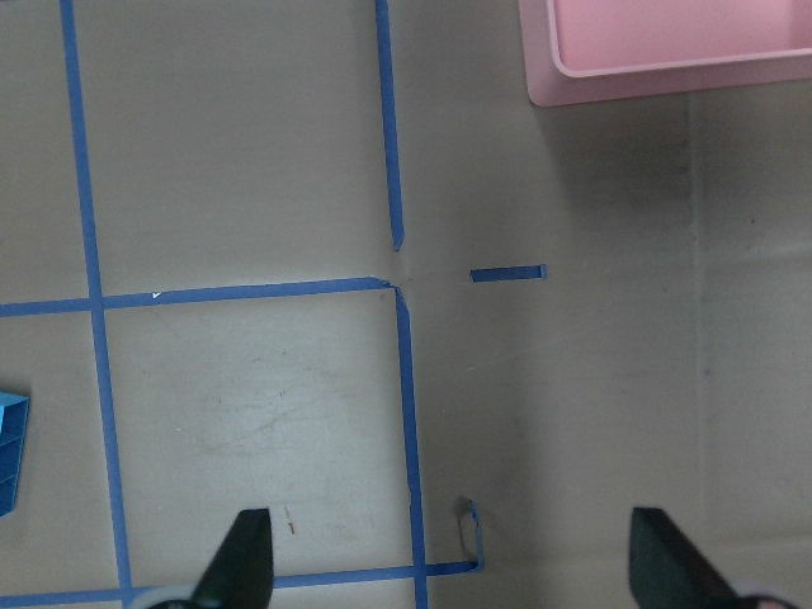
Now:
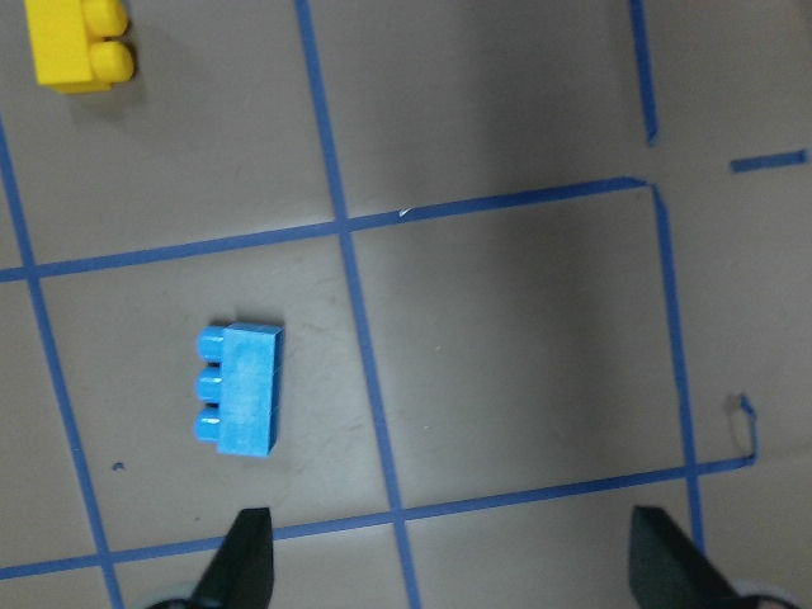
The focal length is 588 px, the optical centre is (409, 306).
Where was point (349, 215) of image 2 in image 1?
[103, 293]
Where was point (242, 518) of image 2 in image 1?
on the gripper
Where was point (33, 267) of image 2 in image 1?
out of view
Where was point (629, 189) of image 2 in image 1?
[373, 295]
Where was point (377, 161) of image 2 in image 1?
[134, 246]
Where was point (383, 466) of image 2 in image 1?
[116, 542]
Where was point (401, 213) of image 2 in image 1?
[155, 295]
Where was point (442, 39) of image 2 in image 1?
[204, 142]
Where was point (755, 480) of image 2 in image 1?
[484, 585]
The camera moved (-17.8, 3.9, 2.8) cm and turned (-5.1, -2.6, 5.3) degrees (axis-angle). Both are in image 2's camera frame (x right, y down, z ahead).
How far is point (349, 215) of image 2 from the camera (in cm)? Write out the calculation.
In image 1: (103, 293)
Lens distortion: small
Without the rotation = (103, 293) rotated by (5.1, 2.6, -5.3) degrees = (133, 268)
Parallax in x = 133 - 349 = -216 px
Pixels from centre = 133 - 409 = -276 px
Depth = (focal length * move right - pixels from centre * move ahead) / parallax = (588 * (-17.8) - (-276) * 2.8) / (-216) = (-10466.4 - (-772.8)) / (-216) = -9693.6 / (-216) = 44.9 cm
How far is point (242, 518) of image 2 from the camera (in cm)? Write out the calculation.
In image 1: it moves with the camera, so can't triangulate
Depth by eye ≈ 13.9 cm
